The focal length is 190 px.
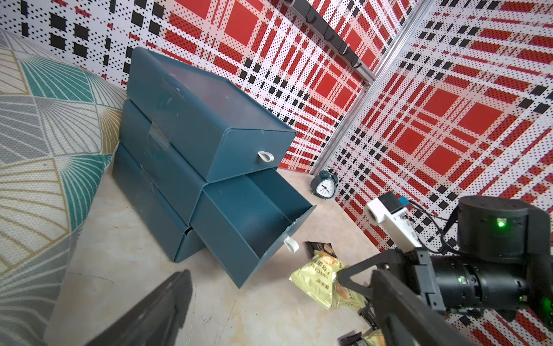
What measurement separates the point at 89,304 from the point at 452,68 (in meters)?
0.998

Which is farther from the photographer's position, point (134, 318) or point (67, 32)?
point (67, 32)

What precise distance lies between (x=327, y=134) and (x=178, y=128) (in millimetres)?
750

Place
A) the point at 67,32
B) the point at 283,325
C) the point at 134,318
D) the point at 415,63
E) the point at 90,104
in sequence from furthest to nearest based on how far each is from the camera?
the point at 415,63 > the point at 67,32 > the point at 283,325 > the point at 90,104 > the point at 134,318

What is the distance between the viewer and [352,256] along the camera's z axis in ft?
1.841

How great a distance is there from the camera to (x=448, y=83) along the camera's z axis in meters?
0.641

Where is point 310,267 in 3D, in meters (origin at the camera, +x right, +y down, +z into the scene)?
(0.041, 0.119, 0.255)

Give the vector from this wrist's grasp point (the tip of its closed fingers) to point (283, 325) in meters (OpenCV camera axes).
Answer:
(0.007, 0.182, 0.216)

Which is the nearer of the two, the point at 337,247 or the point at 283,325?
the point at 283,325

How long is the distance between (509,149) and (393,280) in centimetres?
72.8

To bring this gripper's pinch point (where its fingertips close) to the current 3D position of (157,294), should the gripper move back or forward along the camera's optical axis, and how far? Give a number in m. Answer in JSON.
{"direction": "back", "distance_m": 0.019}

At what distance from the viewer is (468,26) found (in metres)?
0.621

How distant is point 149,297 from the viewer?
0.074 m

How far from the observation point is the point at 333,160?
93.2cm

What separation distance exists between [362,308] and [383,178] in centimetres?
47.8

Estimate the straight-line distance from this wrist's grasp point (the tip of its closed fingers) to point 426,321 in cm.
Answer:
5.8

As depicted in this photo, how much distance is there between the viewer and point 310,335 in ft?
1.051

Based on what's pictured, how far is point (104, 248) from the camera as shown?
268 millimetres

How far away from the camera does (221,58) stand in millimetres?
529

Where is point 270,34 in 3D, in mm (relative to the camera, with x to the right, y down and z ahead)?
(-24, -358, 545)

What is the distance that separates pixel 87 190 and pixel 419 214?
824 millimetres

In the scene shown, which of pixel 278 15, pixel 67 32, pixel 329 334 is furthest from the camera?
pixel 278 15

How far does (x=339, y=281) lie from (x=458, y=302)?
13.5cm

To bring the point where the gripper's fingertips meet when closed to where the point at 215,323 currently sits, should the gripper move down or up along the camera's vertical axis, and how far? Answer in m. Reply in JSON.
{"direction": "down", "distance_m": 0.145}

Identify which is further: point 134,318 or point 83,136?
point 83,136

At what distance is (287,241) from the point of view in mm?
295

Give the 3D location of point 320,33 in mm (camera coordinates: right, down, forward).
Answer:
(120, -374, 567)
